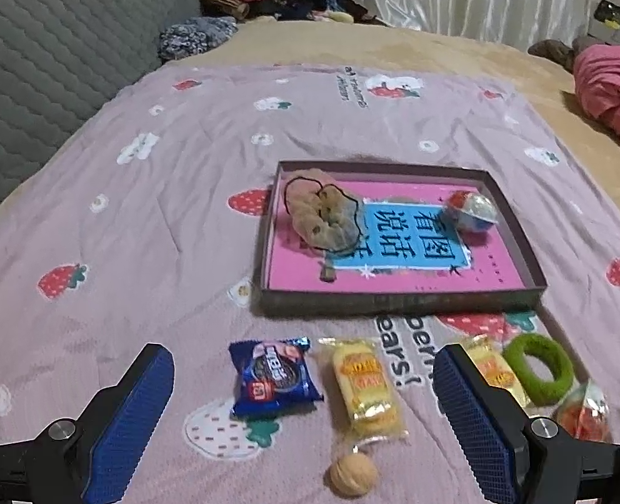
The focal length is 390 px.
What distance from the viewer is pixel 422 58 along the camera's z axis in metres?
1.073

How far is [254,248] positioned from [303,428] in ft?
0.722

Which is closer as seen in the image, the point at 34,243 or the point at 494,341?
the point at 494,341

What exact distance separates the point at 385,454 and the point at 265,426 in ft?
0.319

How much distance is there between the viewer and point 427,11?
7.067 feet

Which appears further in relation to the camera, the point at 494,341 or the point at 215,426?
the point at 494,341

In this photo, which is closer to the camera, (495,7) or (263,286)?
(263,286)

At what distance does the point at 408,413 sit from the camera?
294mm

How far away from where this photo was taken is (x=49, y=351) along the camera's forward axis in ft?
1.010

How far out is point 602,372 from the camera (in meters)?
0.297

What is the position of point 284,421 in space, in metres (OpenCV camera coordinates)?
(-0.020, 0.135, 0.288)

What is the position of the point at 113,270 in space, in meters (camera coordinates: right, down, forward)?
(-0.221, 0.022, 0.396)

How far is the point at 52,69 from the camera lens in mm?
623

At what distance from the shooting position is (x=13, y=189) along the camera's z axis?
54.2 centimetres

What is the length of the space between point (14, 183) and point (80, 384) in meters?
0.482

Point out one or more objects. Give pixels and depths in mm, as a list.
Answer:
- blue cookie packet [274, 378]: 297 mm
- lilac strawberry-print blanket [76, 254]: 406 mm
- shallow dark-rimmed tray [401, 301]: 366 mm
- walnut [352, 474]: 240 mm
- yellow snack cake [367, 390]: 282 mm
- brown scrunchie [323, 217]: 445 mm

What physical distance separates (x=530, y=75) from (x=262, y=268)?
1.230 m

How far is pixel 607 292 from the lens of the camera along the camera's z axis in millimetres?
372
